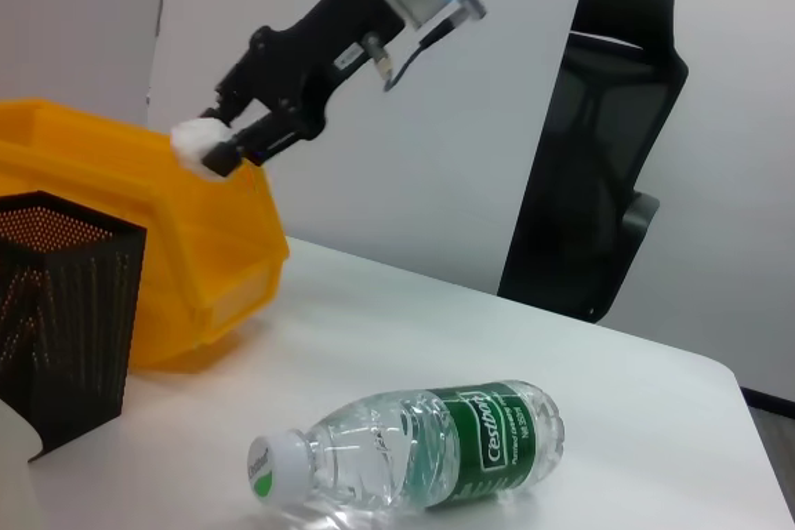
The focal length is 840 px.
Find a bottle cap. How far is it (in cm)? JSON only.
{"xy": [279, 458], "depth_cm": 38.0}
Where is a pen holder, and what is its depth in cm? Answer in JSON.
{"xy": [55, 262], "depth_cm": 37.9}
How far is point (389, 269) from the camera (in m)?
0.836
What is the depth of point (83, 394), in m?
0.429
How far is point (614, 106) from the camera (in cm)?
224.7
